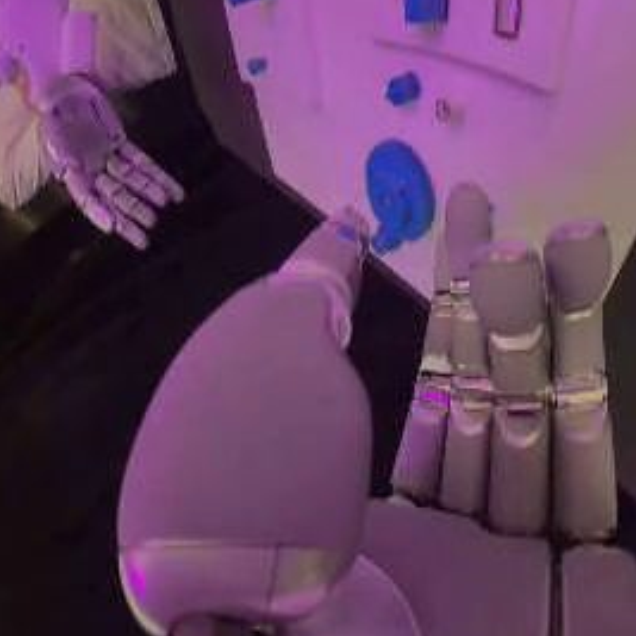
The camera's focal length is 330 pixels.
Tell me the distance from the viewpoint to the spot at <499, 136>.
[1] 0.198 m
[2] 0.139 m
[2] 0.139 m
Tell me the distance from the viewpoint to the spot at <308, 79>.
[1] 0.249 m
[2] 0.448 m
[1] 0.249 m
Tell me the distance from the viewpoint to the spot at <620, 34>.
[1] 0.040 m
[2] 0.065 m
[2] 0.065 m
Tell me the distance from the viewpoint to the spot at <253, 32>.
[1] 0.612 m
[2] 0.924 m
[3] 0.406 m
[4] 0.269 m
[4] 0.269 m
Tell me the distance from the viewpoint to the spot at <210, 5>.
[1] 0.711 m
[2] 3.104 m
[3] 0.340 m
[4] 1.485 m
[3] 0.340 m
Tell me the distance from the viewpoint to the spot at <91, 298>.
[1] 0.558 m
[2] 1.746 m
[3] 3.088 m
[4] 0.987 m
[4] 0.987 m
